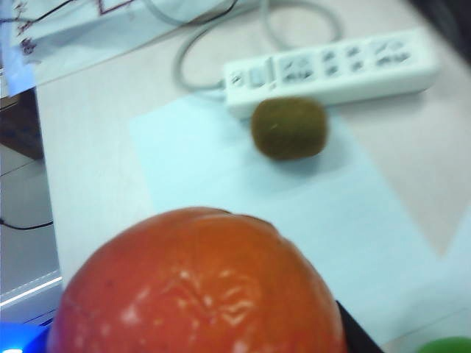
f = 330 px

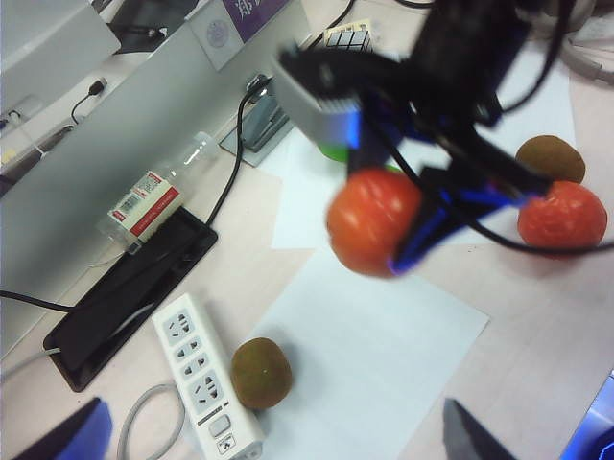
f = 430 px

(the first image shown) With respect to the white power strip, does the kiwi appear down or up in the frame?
down
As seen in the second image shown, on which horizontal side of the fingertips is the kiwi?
left
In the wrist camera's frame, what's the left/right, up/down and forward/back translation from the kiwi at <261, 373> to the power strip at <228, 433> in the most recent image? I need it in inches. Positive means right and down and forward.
(-1, 2, 0)
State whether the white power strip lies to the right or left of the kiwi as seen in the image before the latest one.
right
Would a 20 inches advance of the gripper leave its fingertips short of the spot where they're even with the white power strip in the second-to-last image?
no
